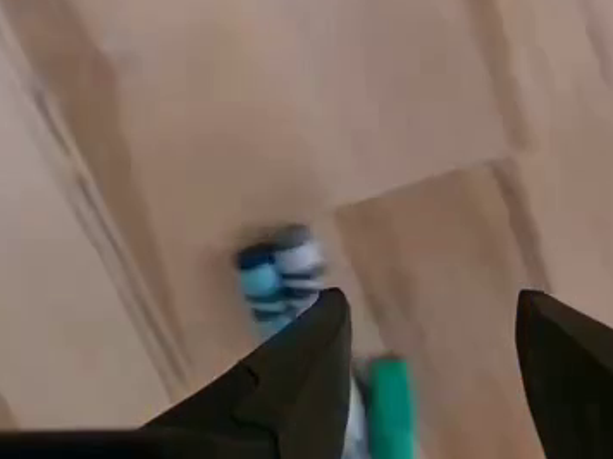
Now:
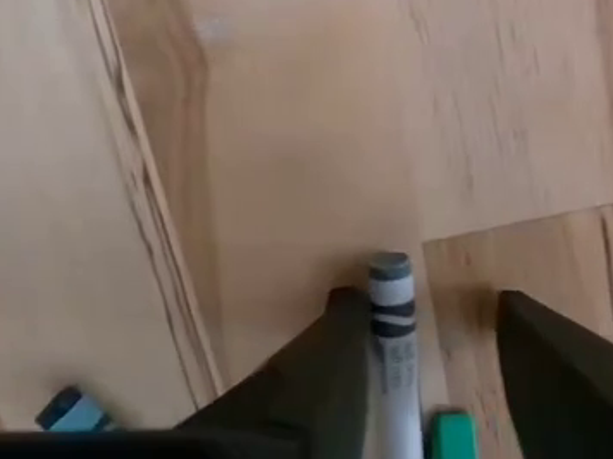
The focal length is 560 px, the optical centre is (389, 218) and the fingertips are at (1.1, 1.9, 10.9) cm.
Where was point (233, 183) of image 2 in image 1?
[157, 179]
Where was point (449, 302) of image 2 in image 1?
[368, 260]
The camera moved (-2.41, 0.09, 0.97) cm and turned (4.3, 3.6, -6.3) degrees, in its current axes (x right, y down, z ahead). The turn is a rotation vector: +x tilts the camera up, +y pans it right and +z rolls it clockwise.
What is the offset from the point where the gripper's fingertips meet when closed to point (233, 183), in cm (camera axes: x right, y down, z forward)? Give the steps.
In image 1: (157, 179)
Lens distortion: small
Corrected for the turn = (157, 179) rotated by (-4.3, -3.6, 6.3) degrees = (119, 193)
Parallax in x = 119 - 233 = -114 px
Pixels from centre = 119 - 389 = -270 px
Depth = (focal length * move right - pixels from centre * move ahead) / parallax = (560 * (-2.41) - (-270) * 0.97) / (-114) = (-1349.6 - (-261.9)) / (-114) = -1087.7 / (-114) = 9.5 cm
Right of the camera = (x - centre x) * depth / focal length = (233 - 389) * 9.5 / 560 = -2.6 cm
Down from the camera = (y - centre y) * depth / focal length = (183 - 218) * 9.5 / 560 = -0.6 cm
Offset = (right, down, depth) - fingertips = (-2.6, -0.6, 9.5) - (1.1, 1.9, 10.9) = (-3.7, -2.5, -1.4) cm
Is that point where the fingertips would close? no
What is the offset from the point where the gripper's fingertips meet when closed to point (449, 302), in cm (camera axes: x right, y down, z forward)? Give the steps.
In image 1: (368, 260)
Lens distortion: small
Corrected for the turn = (368, 260) rotated by (-4.3, -3.6, 6.3) degrees = (325, 298)
Parallax in x = 325 - 449 = -124 px
Pixels from centre = 325 - 389 = -64 px
Depth = (focal length * move right - pixels from centre * move ahead) / parallax = (560 * (-2.41) - (-64) * 0.97) / (-124) = (-1349.6 - (-62.08)) / (-124) = -1287.52 / (-124) = 10.4 cm
Right of the camera = (x - centre x) * depth / focal length = (449 - 389) * 10.4 / 560 = 1.1 cm
Down from the camera = (y - centre y) * depth / focal length = (302 - 218) * 10.4 / 560 = 1.6 cm
Offset = (right, down, depth) - fingertips = (1.1, 1.6, 10.4) - (1.1, 1.9, 10.9) = (0.0, -0.3, -0.5) cm
Is that point where the fingertips would close? yes
